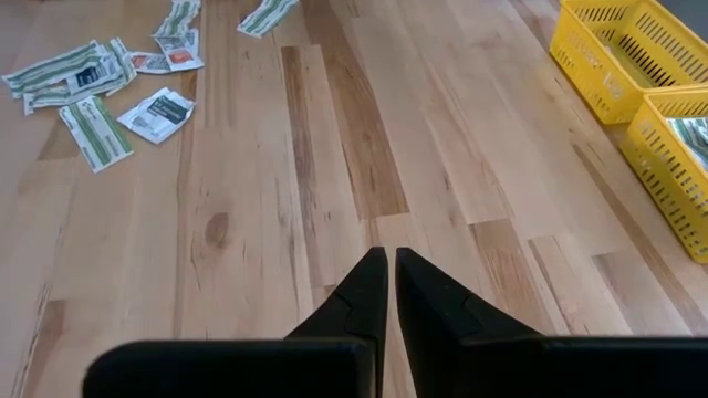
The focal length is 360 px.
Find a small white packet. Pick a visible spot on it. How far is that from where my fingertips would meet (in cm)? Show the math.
Where the fingertips would meet: pixel (395, 259), depth ≈ 10.9 cm
Small white packet: pixel (160, 114), depth ≈ 33.1 cm
Ahead = object depth - fingertip depth = 33.1 - 10.9 = 22.2 cm
Right of the fingertips ≈ -19.7 cm
Down from the fingertips ≈ -9.6 cm
Straight-line distance = sqrt(ahead^2 + right^2 + down^2) = sqrt(22.2^2 + (-19.7)^2 + (-9.6)^2) = 31.2 cm
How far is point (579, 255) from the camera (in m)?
0.284
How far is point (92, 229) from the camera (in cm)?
26.8
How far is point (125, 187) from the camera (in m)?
0.289
